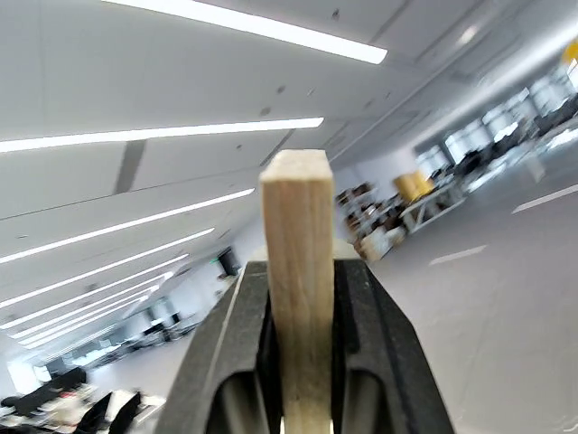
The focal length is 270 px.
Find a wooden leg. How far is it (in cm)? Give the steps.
Pixel: (296, 207)
Endpoints: (269, 292), (333, 292)
Span in pixels = 333 - 269 = 64 px
Physical span ≈ 1.5 cm
Distance = focal length · physical span / span in pixels = 270 · 1.5 / 64 = 6.3 cm
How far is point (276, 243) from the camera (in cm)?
6.0
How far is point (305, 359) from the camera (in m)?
0.067
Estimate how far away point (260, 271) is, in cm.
7.5
